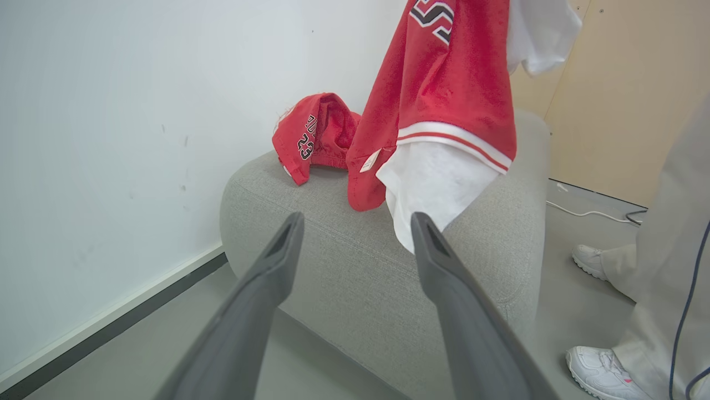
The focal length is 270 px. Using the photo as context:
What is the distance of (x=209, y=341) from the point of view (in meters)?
0.060

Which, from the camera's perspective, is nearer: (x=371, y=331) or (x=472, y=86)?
(x=472, y=86)

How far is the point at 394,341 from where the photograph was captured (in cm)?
37.9

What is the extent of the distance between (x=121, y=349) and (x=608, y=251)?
4.339 ft

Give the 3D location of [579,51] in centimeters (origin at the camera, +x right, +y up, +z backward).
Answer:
(101.6, 72.7, -117.1)

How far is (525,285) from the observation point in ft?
1.172

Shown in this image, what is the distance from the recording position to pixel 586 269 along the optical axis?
0.869 m

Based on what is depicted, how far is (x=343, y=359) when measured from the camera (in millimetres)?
562

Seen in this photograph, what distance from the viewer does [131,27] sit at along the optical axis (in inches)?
15.72

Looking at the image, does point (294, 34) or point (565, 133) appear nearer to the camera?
point (294, 34)

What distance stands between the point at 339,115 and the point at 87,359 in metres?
0.677

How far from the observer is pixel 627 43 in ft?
3.588

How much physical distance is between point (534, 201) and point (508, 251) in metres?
0.178

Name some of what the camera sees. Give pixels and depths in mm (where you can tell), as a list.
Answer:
- jersey (443, 100): 244 mm
- red garment (316, 133): 441 mm
- white cable (588, 213)

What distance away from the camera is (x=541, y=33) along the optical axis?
0.242m

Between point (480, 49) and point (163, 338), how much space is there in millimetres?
736

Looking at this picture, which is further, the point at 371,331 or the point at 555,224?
the point at 555,224

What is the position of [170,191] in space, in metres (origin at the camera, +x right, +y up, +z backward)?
(-0.391, 0.041, -0.548)
